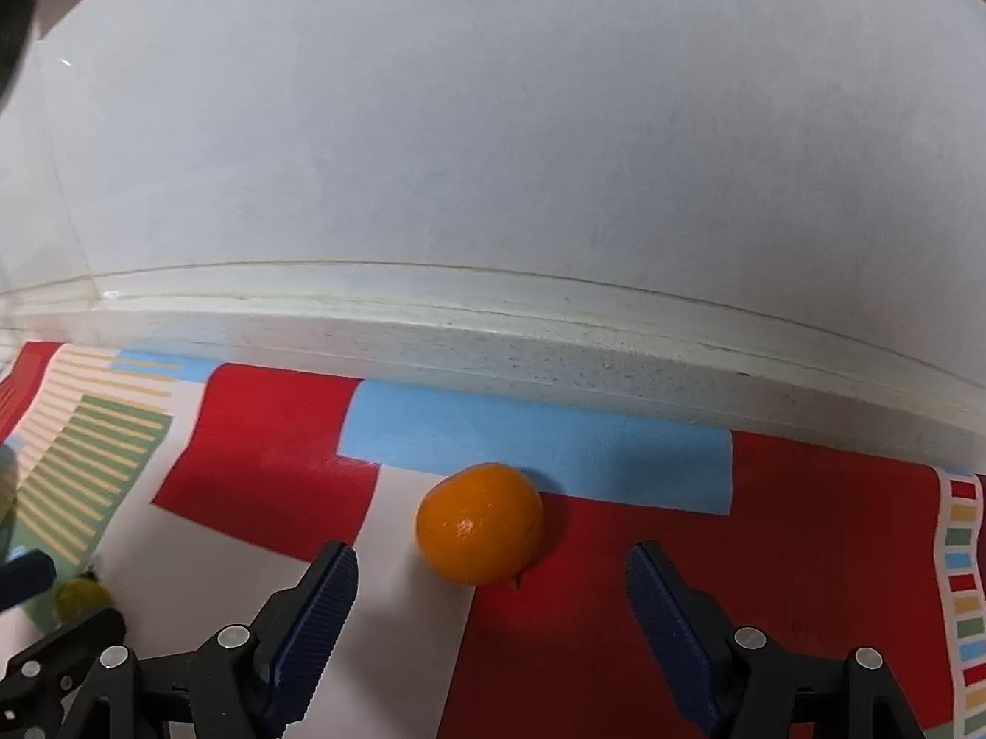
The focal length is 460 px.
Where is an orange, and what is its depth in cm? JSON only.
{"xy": [478, 524], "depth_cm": 12.6}
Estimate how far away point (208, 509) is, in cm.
16.2
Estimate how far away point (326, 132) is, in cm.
14.0
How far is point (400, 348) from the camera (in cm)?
18.8
